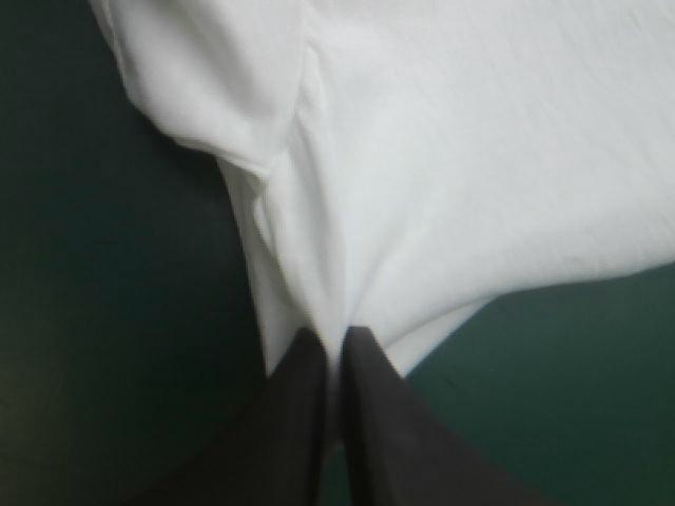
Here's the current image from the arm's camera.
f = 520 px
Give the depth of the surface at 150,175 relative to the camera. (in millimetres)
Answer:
approximately 149 millimetres
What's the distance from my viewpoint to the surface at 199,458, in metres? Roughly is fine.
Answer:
approximately 0.07 metres
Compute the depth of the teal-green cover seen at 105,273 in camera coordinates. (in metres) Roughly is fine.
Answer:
approximately 0.15 metres
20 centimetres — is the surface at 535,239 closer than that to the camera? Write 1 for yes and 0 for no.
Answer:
1
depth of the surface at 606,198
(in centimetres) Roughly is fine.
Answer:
approximately 16 centimetres
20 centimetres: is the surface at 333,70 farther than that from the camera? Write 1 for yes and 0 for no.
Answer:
0
